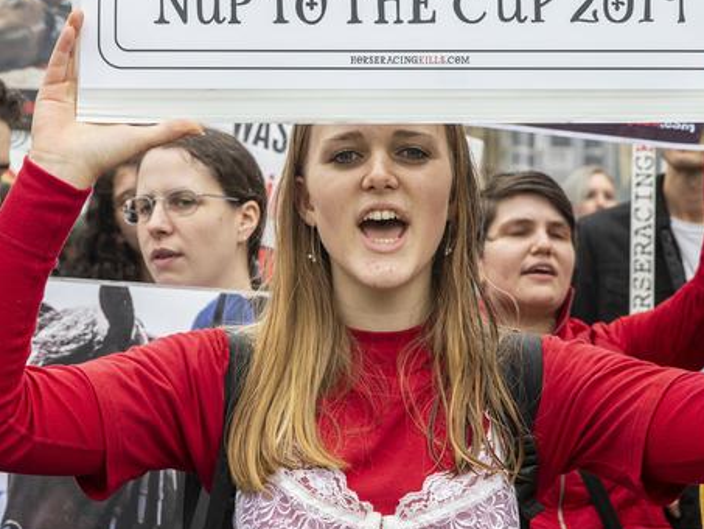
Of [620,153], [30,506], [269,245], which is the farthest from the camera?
[620,153]

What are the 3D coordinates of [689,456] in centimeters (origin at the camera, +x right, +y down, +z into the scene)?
(56, 32, 255)

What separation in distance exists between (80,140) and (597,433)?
1010 millimetres

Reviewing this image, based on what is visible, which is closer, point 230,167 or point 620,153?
point 230,167

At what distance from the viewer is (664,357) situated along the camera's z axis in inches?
144

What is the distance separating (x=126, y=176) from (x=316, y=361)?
2.08m

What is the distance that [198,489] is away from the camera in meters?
2.75

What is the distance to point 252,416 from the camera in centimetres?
263

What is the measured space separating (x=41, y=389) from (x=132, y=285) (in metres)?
1.28

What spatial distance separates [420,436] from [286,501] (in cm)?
26

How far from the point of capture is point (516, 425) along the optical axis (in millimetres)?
2658

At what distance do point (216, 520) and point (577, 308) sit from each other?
2813 mm

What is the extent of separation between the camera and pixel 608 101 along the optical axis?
252 centimetres

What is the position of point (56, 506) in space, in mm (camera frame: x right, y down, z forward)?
(-691, 566, 3600)

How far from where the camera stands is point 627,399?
263 cm

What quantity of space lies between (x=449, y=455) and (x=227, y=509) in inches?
15.3

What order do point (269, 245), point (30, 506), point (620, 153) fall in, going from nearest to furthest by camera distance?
point (30, 506) → point (269, 245) → point (620, 153)

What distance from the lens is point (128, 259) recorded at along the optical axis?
4.72m

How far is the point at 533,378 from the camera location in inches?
106

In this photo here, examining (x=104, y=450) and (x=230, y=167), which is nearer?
(x=104, y=450)

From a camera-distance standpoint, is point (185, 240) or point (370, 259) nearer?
point (370, 259)

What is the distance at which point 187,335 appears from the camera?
8.93 ft

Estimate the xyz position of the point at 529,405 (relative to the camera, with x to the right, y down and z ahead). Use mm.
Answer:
(310, 246, 2688)
